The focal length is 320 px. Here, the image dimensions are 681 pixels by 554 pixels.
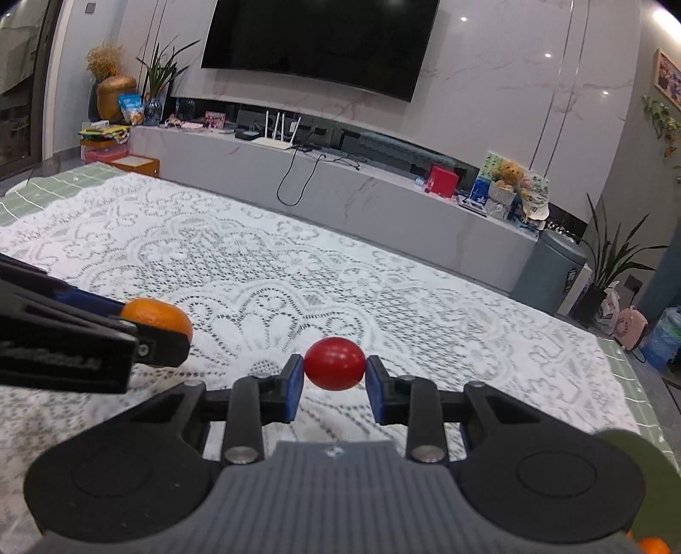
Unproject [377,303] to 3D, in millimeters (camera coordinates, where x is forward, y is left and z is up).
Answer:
(335, -44, -17)

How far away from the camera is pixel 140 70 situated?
1.545 m

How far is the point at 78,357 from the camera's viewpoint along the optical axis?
66 millimetres

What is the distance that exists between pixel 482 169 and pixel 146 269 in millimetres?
1621

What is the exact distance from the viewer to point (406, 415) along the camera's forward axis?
97 millimetres

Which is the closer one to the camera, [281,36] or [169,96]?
[281,36]

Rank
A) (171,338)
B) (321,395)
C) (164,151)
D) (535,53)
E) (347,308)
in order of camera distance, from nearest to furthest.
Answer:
(171,338) < (321,395) < (347,308) < (535,53) < (164,151)

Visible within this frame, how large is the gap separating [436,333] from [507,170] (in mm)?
1457

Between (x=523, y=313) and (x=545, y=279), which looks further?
(x=545, y=279)

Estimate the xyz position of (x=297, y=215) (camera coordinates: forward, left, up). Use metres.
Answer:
(1.559, 0.191, 0.356)

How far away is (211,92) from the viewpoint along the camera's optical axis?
159.4 cm

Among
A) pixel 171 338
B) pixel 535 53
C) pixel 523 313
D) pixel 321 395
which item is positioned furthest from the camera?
pixel 535 53

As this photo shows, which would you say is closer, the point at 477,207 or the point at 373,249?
the point at 373,249

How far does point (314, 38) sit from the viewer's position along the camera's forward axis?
4.109ft

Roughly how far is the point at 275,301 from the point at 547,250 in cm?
129.5

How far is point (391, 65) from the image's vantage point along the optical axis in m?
1.249

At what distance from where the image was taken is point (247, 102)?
1585mm

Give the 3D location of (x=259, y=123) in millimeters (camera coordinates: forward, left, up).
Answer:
(1610, 433, 928)

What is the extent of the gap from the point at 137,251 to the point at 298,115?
1.535 metres

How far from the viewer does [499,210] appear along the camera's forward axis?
4.660 ft

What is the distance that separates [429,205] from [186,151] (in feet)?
4.367

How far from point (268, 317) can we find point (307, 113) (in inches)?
63.09

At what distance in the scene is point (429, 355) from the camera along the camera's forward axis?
28.4cm
